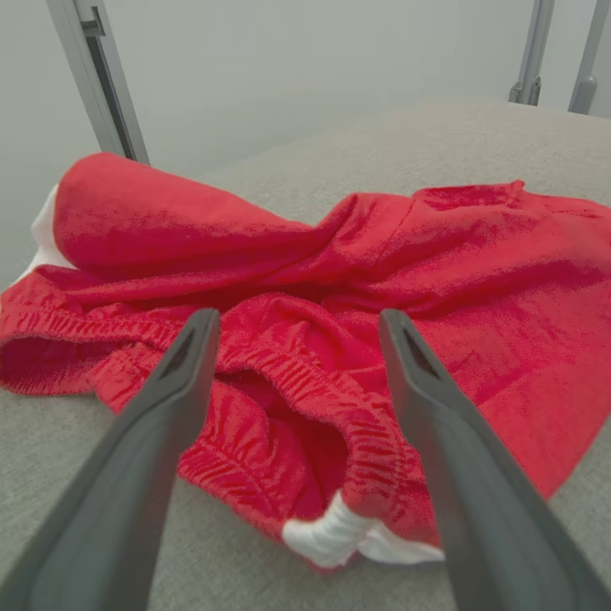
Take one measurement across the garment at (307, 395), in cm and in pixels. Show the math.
Real span: about 12.2 cm
Edge pixels: (297, 552), (320, 222)
Apparent span = sqrt((320 - 297)^2 + (552 - 222)^2) = 331 px
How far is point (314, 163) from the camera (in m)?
0.39
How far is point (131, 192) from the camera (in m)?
0.18
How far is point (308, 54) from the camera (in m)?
0.71
